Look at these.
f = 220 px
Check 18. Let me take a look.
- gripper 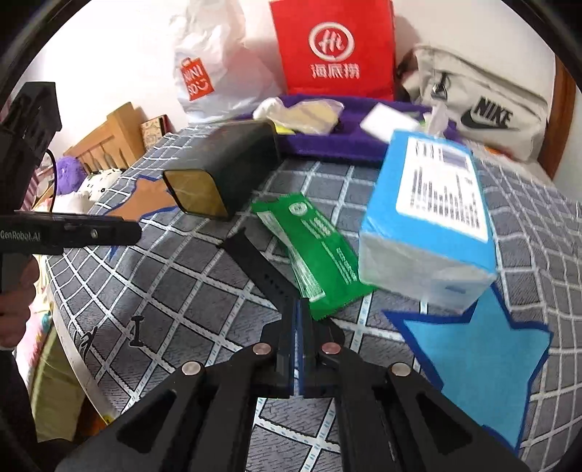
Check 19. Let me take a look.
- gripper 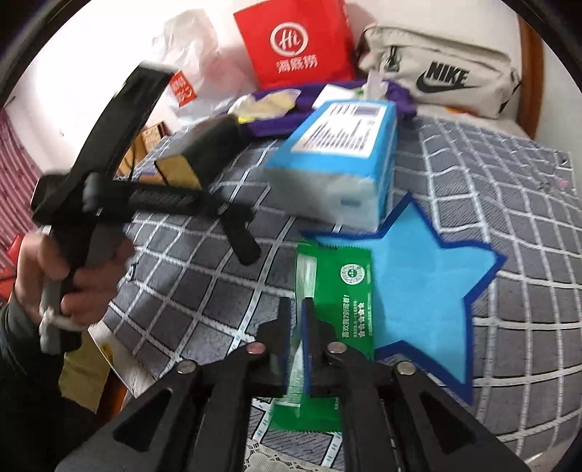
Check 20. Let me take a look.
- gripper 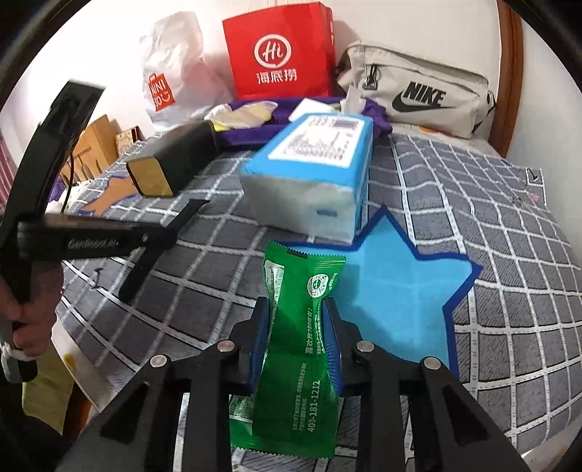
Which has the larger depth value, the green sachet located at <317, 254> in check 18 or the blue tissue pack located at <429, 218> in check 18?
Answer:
The green sachet
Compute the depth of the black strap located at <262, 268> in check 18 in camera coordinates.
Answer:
17.3 cm
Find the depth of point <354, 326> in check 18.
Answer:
13.4 cm
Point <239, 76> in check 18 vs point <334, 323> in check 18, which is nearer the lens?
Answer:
Point <334, 323> in check 18
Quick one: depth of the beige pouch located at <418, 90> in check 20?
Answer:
31.3 cm
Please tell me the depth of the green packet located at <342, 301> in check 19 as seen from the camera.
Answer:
13.8 cm
